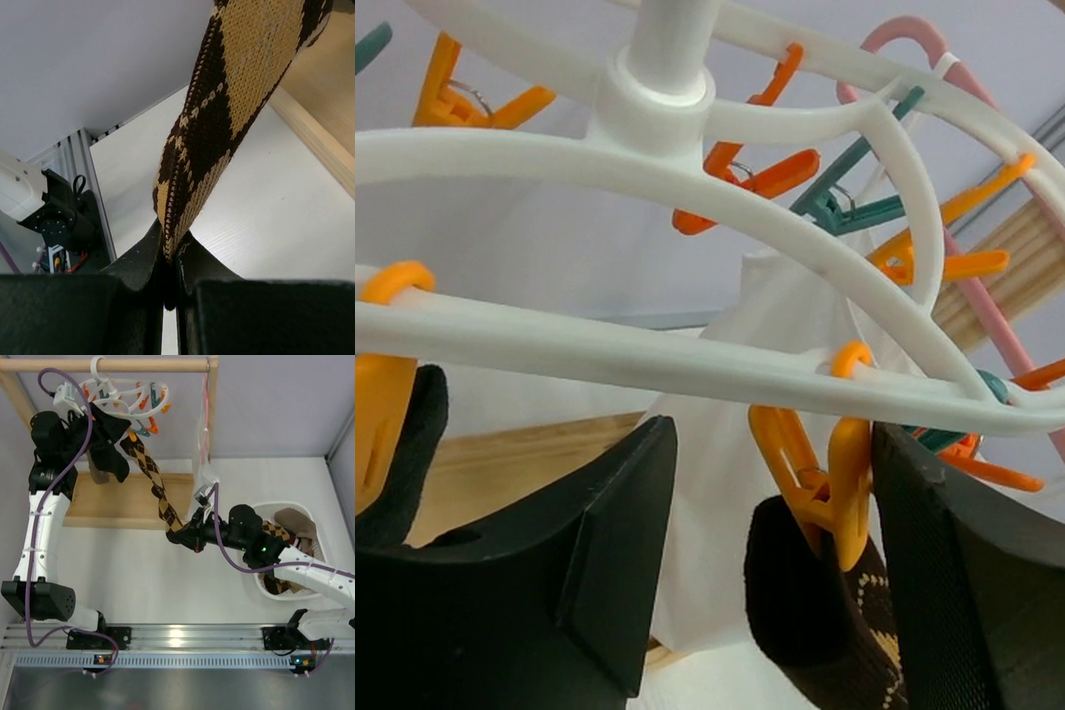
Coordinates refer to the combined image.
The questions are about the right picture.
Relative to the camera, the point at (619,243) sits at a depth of 24.9 inches.
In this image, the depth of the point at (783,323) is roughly 16.4 inches.
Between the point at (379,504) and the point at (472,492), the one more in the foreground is the point at (379,504).
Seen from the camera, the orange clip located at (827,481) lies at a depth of 5.3 inches.
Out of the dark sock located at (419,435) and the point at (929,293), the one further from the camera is the point at (929,293).
